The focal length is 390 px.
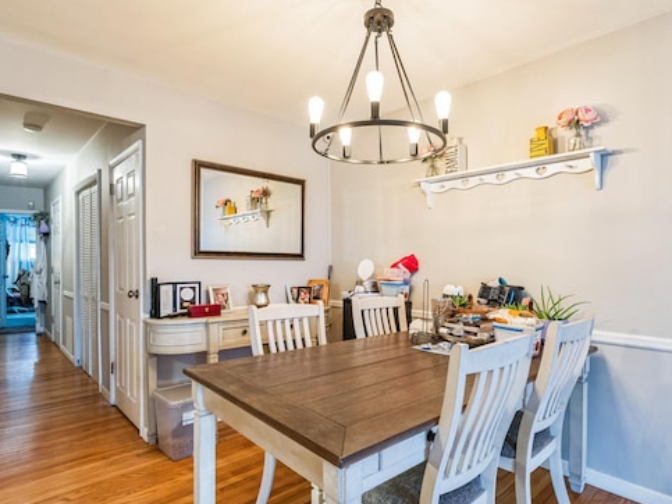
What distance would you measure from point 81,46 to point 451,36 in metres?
2.13

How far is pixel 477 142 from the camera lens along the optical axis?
268 centimetres

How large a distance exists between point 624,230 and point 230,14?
91.8 inches

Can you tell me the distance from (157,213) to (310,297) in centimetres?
138

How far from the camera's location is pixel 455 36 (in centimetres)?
217

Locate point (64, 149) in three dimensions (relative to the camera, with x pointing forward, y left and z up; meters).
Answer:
(4.20, 2.85, 1.07)

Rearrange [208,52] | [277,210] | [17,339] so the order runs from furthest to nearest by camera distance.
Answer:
[17,339]
[277,210]
[208,52]

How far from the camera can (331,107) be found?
10.5 feet

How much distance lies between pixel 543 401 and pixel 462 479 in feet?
1.68

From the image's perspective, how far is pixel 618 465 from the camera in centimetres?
204

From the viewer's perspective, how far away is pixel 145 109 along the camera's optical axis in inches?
107

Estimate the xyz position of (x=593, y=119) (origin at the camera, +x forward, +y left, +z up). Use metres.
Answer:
(2.09, -1.40, 0.72)

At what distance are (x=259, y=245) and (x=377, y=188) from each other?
1118 millimetres

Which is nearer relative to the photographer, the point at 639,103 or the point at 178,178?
the point at 639,103

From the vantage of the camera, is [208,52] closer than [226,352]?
Yes

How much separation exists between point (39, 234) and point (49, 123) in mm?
4187

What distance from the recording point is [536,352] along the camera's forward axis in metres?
1.84

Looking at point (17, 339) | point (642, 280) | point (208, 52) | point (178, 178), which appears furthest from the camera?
point (17, 339)

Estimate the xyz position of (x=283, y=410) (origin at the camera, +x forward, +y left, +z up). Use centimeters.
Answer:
(121, 16, -49)

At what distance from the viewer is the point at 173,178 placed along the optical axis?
283 centimetres

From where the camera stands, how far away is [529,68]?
2432mm

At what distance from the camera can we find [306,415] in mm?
1161

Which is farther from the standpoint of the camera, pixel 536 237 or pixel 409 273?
pixel 409 273
